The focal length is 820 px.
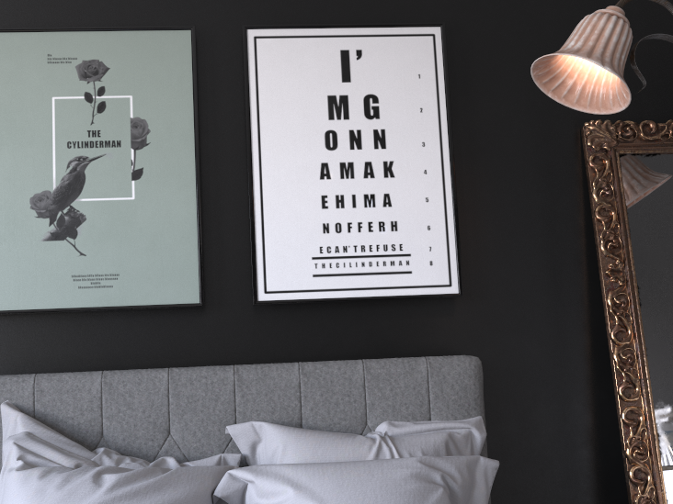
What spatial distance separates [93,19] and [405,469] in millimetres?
2046

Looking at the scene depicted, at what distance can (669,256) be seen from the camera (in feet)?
10.5

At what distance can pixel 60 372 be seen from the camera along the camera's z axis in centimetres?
291

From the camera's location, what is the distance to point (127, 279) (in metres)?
2.95

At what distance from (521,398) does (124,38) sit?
203 centimetres

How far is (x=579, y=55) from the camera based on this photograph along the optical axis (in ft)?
8.10

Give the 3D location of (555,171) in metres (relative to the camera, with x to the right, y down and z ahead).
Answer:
(0.86, -0.32, 3.27)

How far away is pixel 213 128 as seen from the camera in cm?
312

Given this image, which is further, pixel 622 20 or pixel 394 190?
pixel 394 190

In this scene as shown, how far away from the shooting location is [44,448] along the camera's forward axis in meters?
2.51

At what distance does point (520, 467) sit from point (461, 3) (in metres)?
1.83

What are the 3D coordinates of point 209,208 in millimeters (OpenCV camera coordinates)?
(-483, -164, 3073)

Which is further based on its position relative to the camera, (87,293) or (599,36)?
(87,293)

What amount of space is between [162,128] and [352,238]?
0.82 m

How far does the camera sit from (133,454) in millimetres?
2733

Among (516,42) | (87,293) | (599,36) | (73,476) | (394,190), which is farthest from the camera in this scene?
(516,42)

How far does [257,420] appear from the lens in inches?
111

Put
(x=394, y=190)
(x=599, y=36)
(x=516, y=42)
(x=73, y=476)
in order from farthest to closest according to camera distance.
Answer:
(x=516, y=42)
(x=394, y=190)
(x=599, y=36)
(x=73, y=476)

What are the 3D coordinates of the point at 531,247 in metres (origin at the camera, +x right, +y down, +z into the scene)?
(0.75, -0.02, 3.21)

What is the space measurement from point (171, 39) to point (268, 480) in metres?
1.70

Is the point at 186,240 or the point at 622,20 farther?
the point at 186,240

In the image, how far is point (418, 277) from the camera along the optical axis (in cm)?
309

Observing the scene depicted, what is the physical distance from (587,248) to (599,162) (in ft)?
1.10
